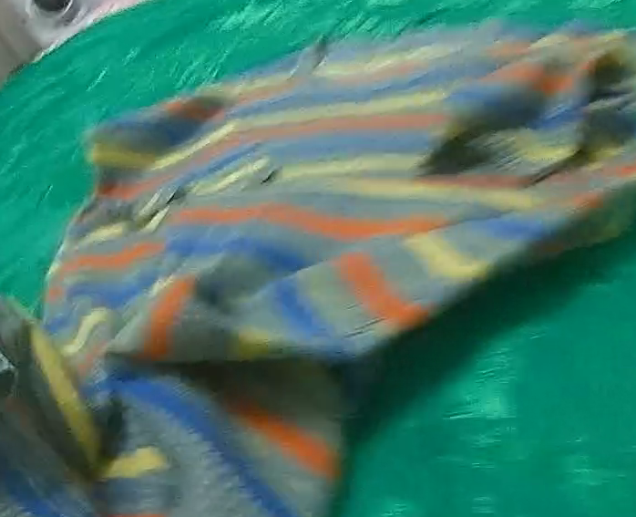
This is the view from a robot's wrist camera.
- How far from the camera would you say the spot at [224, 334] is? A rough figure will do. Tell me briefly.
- I'd say 178mm.
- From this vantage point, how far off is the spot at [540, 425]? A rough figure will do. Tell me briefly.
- About 168mm from the camera.
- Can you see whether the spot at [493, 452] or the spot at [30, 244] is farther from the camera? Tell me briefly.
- That would be the spot at [30, 244].
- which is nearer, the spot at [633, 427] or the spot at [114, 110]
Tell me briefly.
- Should be the spot at [633, 427].
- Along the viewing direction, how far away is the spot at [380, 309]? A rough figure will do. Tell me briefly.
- I'd estimate 192mm.
